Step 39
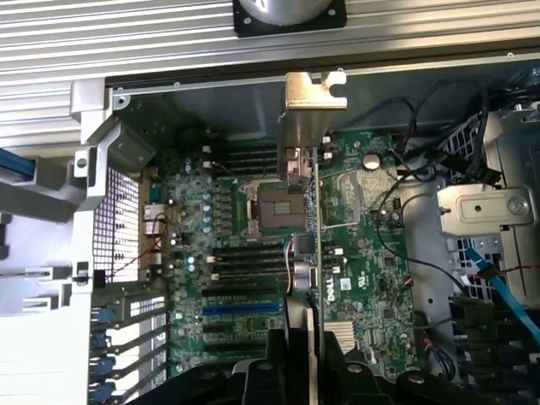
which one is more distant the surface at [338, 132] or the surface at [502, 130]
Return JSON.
{"answer": "surface at [338, 132]"}
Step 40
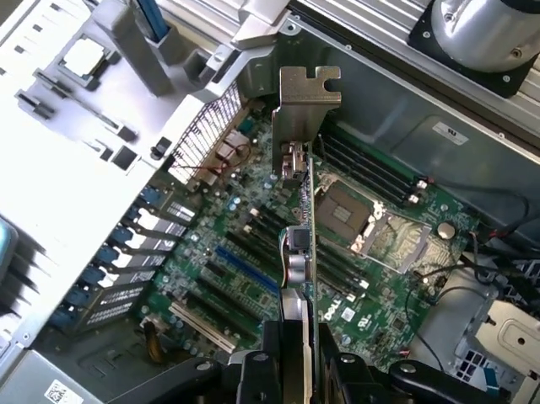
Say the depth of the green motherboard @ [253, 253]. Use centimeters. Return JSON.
{"answer_cm": 39.2}
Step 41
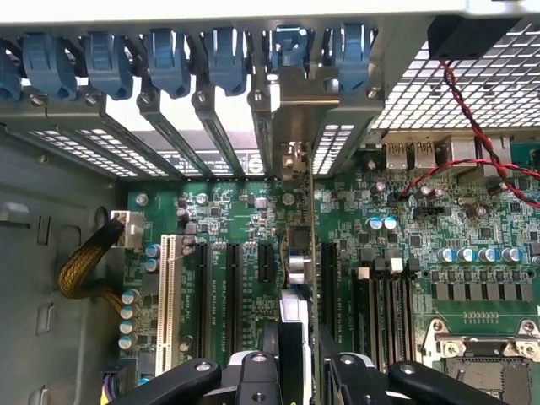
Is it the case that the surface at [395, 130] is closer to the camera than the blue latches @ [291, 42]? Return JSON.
{"answer": false}
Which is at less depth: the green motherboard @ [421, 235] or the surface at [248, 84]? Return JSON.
{"answer": "surface at [248, 84]"}
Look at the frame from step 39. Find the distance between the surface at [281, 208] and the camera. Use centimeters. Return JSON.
{"answer_cm": 41.2}
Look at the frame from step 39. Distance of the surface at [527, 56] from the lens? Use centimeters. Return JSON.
{"answer_cm": 27.1}
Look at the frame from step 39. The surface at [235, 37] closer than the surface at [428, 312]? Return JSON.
{"answer": false}
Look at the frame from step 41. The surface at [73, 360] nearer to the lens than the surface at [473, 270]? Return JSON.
{"answer": true}
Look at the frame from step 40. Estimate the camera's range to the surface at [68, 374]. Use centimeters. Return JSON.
{"answer_cm": 23.7}
